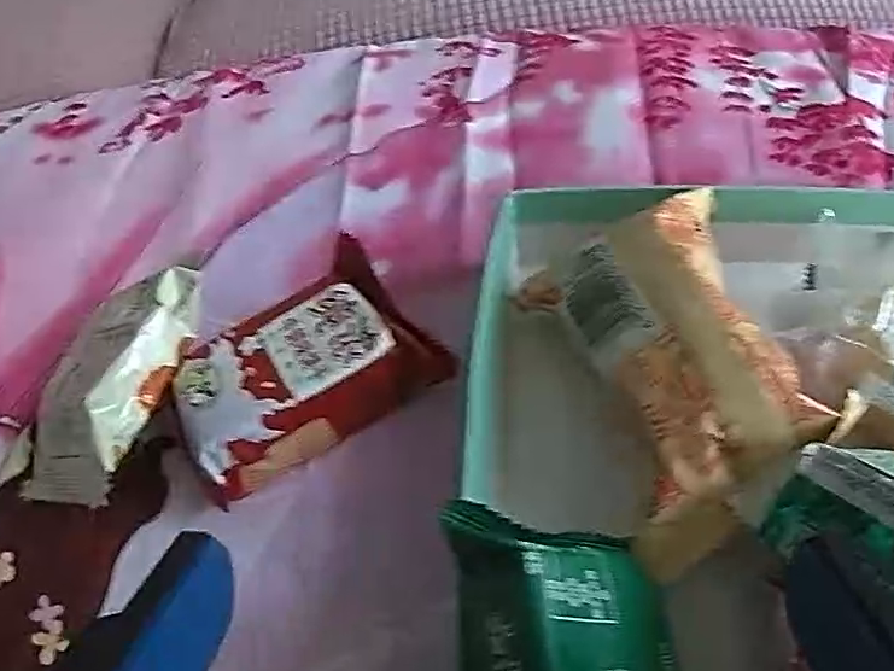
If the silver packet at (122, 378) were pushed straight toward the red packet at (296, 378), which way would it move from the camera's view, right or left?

Right

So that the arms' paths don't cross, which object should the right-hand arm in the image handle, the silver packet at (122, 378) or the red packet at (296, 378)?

The red packet

